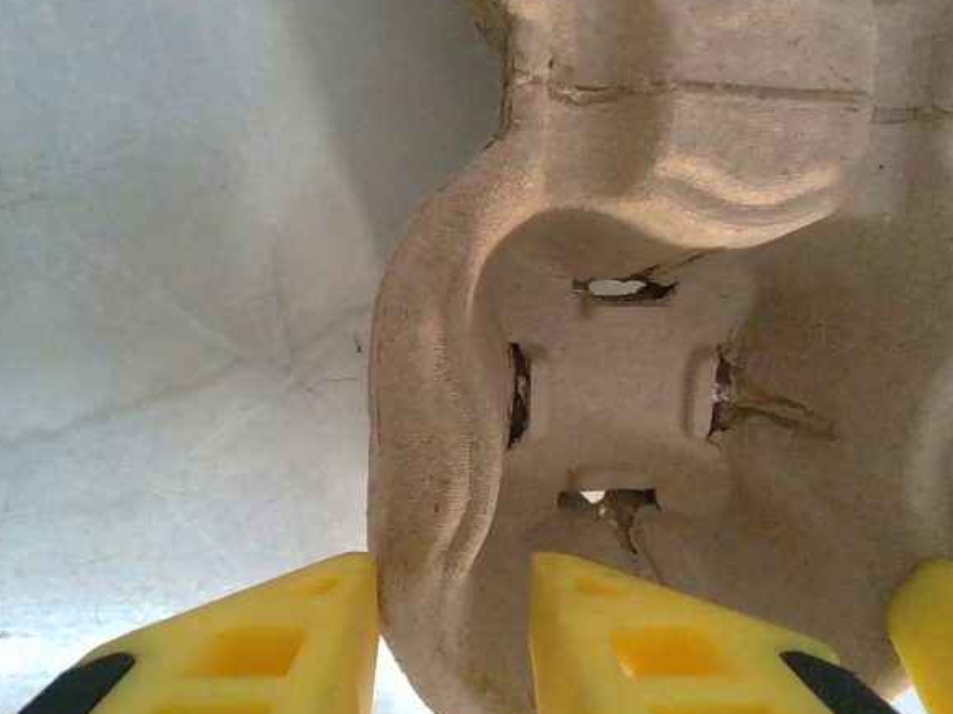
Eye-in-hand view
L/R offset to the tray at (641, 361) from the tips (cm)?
4.2 cm right
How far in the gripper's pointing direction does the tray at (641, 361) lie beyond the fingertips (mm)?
Approx. 59 mm
